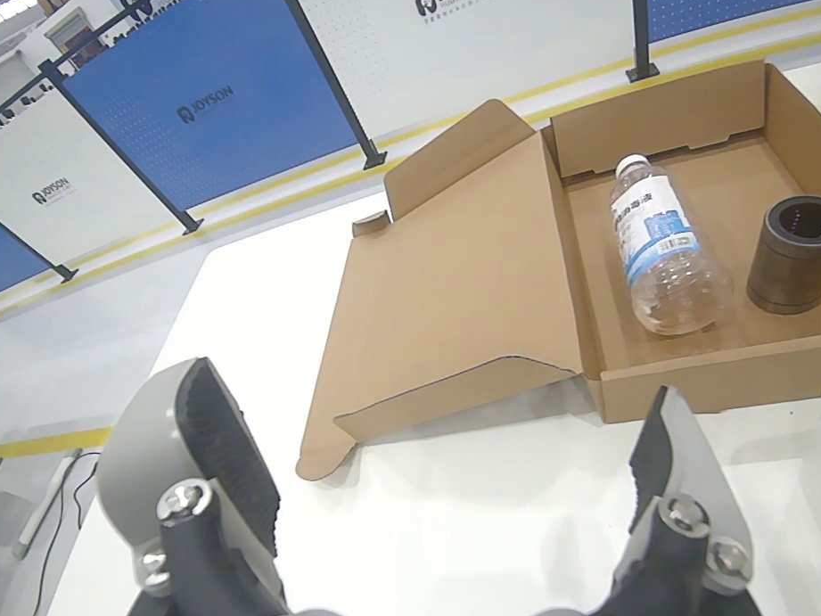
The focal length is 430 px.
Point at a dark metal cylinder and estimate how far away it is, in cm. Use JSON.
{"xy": [804, 246], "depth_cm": 25.8}
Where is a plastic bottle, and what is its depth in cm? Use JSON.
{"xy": [677, 285], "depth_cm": 29.2}
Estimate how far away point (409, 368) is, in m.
0.37
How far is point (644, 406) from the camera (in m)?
0.29
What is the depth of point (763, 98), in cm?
38.6
